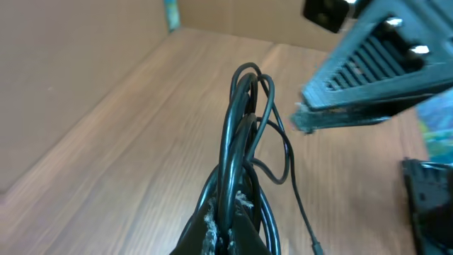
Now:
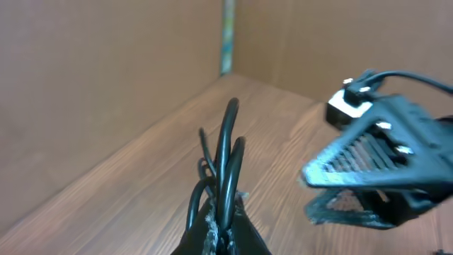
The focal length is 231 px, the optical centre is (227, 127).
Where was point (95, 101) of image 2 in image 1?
[16, 78]
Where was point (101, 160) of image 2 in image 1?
[50, 148]
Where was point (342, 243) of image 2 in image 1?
[323, 173]
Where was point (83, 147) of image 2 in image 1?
[20, 136]
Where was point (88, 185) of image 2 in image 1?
[40, 178]
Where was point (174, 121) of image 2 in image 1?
[127, 89]
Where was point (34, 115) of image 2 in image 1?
out of view
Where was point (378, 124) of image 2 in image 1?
moved
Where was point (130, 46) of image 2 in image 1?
[43, 0]
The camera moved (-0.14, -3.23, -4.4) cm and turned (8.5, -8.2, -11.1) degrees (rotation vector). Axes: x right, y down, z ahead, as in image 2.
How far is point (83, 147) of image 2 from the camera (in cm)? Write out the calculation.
Match in image 1: (20, 136)
Lens distortion: small
Corrected for the turn = (20, 136) rotated by (-8.5, 8.2, 11.1) degrees = (71, 134)
Disparity in y = 134 - 147 = -13 px
Pixels from centre = 134 - 127 = 7 px
Depth = (focal length * move down - pixels from centre * move ahead) / disparity = (231 * (-3.23) - 7 * (-4.4)) / (-13) = (-746.13 - (-30.8)) / (-13) = -715.33 / (-13) = 55.0 cm
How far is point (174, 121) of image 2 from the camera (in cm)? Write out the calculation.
Match in image 1: (127, 89)
Lens distortion: small
Corrected for the turn = (127, 89) rotated by (-8.5, 8.2, 11.1) degrees = (171, 110)
Disparity in y = 110 - 121 = -11 px
Pixels from centre = 110 - 127 = -17 px
Depth = (focal length * move down - pixels from centre * move ahead) / disparity = (231 * (-3.23) - (-17) * (-4.4)) / (-11) = (-746.13 - 74.8) / (-11) = -820.93 / (-11) = 74.6 cm
